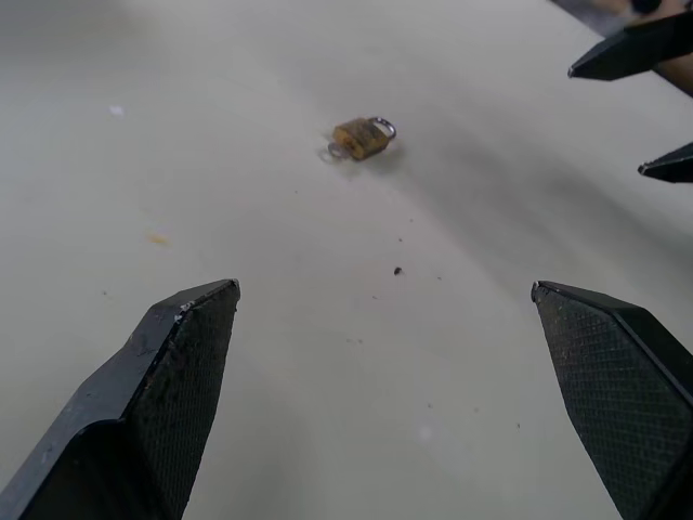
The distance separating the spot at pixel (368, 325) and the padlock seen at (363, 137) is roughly 11.7 cm.
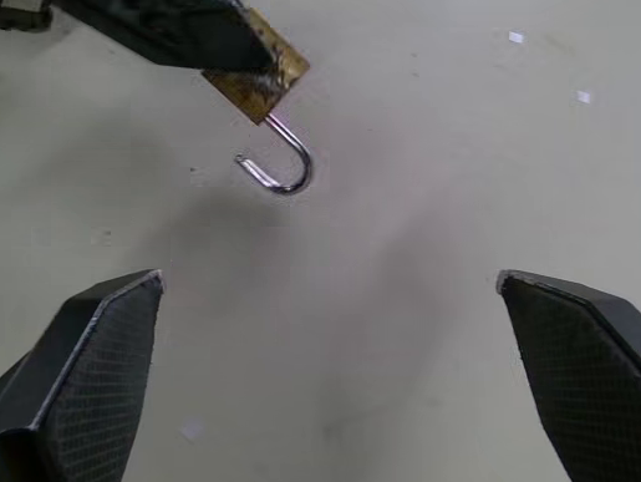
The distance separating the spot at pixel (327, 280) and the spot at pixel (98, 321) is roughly 7.8 cm.
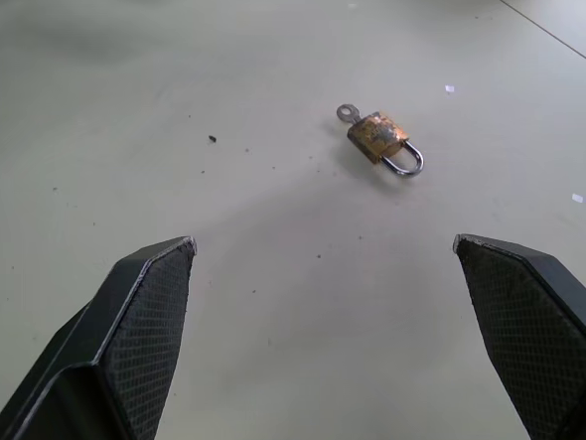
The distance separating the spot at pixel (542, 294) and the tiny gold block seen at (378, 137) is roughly 14.3 cm.
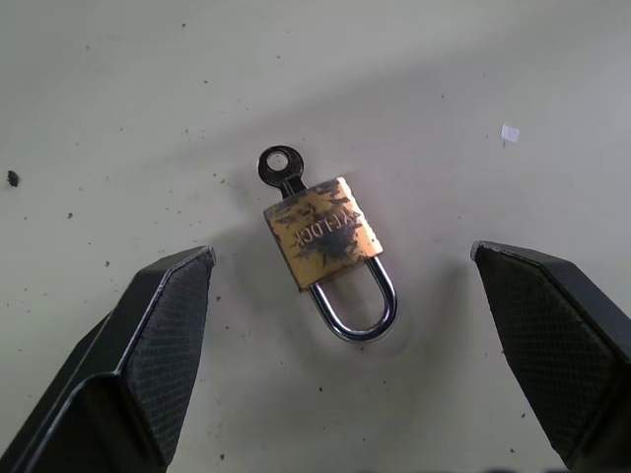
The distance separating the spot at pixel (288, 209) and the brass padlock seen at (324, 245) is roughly 1.4 cm.
